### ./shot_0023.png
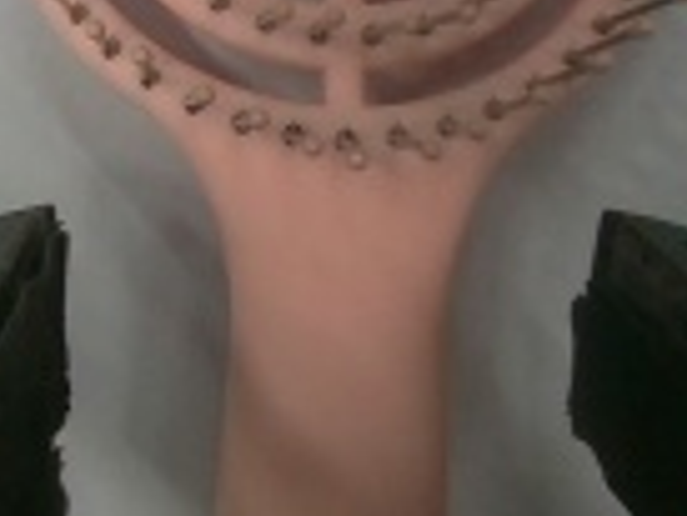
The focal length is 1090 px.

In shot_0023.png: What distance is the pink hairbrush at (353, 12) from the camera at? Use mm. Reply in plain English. Approximately 103 mm.
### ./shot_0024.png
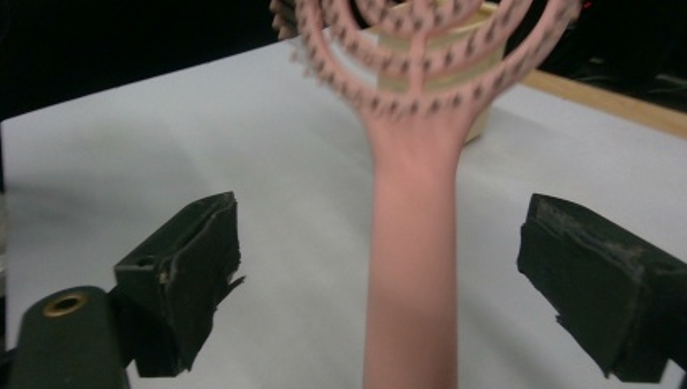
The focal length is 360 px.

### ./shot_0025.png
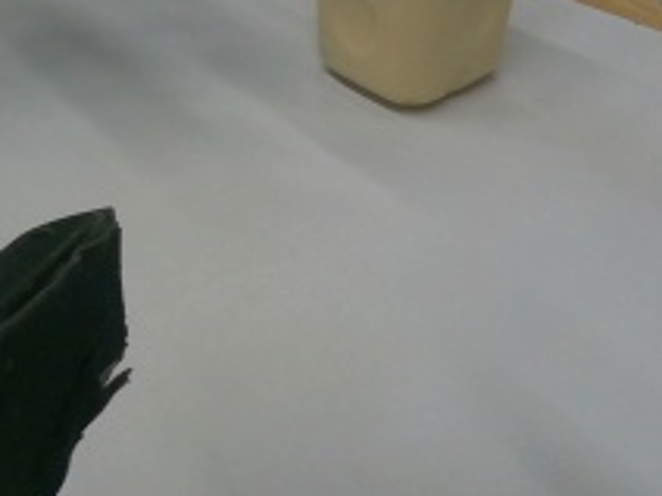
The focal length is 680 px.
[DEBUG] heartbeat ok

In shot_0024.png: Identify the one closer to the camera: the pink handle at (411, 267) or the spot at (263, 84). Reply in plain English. I'd say the pink handle at (411, 267).
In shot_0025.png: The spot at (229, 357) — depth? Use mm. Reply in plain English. It's roughly 230 mm from the lens.
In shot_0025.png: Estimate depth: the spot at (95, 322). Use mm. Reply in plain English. It's 84 mm away.
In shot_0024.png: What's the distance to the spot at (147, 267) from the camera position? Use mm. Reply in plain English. It's about 61 mm away.
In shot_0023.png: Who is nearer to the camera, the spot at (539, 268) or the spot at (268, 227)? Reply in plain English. The spot at (268, 227) is closer.
